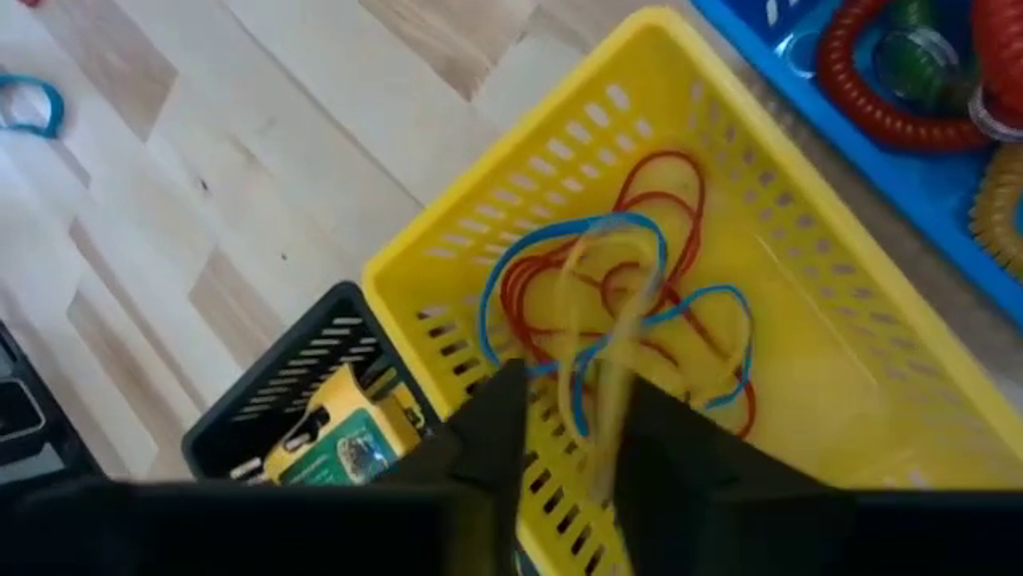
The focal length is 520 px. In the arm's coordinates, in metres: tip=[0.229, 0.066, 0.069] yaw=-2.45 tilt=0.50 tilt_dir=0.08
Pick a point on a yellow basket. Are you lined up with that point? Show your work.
Yellow basket: pixel (886, 415)
Where the gripper would land: (632, 328)
Error right in the picture ~ 0.074 m
Error up in the picture ~ -0.021 m
Picture right, in the arm's axes = (cos(yaw), sin(yaw)) = (cos(-2.45), sin(-2.45)) = (-0.770, -0.638)
Picture up, in the arm's axes = (-sin(yaw), cos(yaw)) = (0.638, -0.770)
Move = error right * picture right + error up * picture up = 0.074 * (-0.770, -0.638) + (-0.021) * (0.638, -0.770) = (-0.070, -0.031) m
Target = tip + move = (0.229, 0.066) + (-0.070, -0.031) = (0.159, 0.035) m
Length of the move = sqrt((-0.070)**2 + (-0.031)**2) = 0.077 m
Lined up (within 0.02 m)? 0.077 >= 0.02, so no
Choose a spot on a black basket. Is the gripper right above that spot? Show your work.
Black basket: pixel (336, 336)
Where the gripper would land: (632, 328)
Error right in the picture ~ -0.099 m
Error up in the picture ~ -0.005 m
Picture right, in the arm's axes = (cos(yaw), sin(yaw)) = (cos(-2.45), sin(-2.45)) = (-0.770, -0.638)
Picture up, in the arm's axes = (-sin(yaw), cos(yaw)) = (0.638, -0.770)
Move = error right * picture right + error up * picture up = -0.099 * (-0.770, -0.638) + (-0.005) * (0.638, -0.770) = (0.073, 0.067) m
Target = tip + move = (0.229, 0.066) + (0.073, 0.067) = (0.302, 0.133) m
Length of the move = sqrt(0.073**2 + 0.067**2) = 0.099 m
Lined up (within 0.02 m)? 0.099 >= 0.02, so no
